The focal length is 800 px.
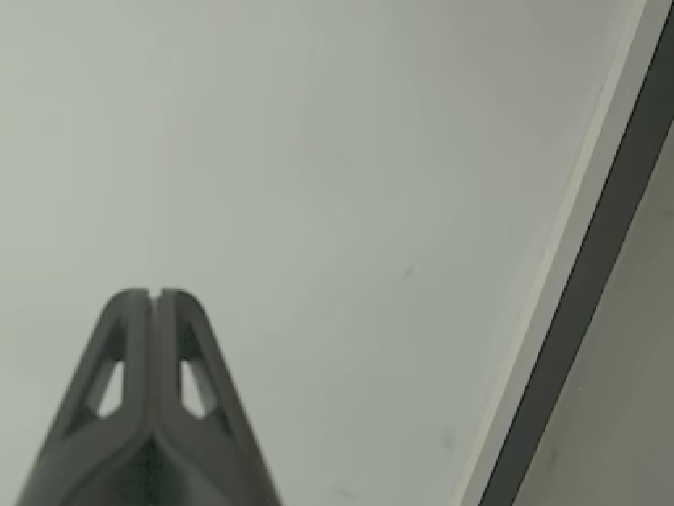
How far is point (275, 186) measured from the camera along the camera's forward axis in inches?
27.07

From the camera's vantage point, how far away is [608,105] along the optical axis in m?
0.727

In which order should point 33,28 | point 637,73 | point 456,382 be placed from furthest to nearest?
point 456,382
point 637,73
point 33,28

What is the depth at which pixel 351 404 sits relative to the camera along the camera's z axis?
828 millimetres

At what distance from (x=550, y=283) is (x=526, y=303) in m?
0.031

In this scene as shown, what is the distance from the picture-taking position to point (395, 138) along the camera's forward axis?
69.6 centimetres

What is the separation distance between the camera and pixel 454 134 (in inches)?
27.93

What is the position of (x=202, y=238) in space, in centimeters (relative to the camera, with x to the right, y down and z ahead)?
(-11.9, -1.3, 69.4)

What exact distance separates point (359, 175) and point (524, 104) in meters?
0.148

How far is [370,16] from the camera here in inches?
25.21

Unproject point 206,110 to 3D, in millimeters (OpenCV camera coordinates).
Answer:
(-107, -117, 640)

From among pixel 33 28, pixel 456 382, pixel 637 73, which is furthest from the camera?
pixel 456 382

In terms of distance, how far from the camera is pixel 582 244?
78.4cm

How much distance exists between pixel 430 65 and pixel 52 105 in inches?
12.14

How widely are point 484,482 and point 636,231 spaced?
0.314 meters

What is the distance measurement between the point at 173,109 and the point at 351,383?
1.118 ft

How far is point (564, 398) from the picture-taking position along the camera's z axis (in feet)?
2.889

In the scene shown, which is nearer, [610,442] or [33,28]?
[33,28]

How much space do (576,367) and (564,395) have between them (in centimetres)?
3.6

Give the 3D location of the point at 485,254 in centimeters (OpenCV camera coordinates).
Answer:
(13.3, 0.2, 77.8)

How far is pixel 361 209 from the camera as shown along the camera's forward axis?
2.363 feet

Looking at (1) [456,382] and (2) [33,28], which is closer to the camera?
(2) [33,28]
